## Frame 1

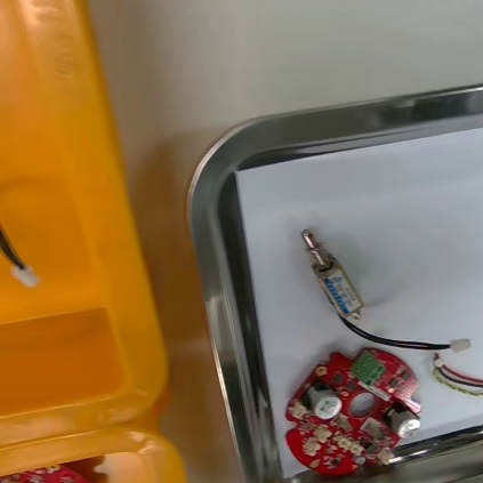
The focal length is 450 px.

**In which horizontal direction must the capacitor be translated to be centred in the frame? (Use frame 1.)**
left

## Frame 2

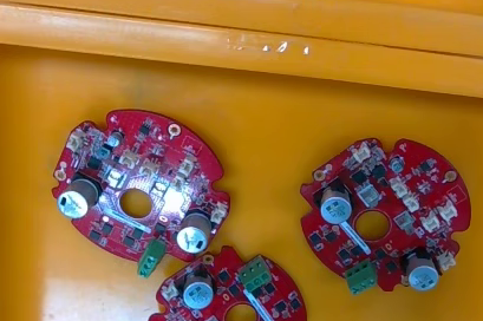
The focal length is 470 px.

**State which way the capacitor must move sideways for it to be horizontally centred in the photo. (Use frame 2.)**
right

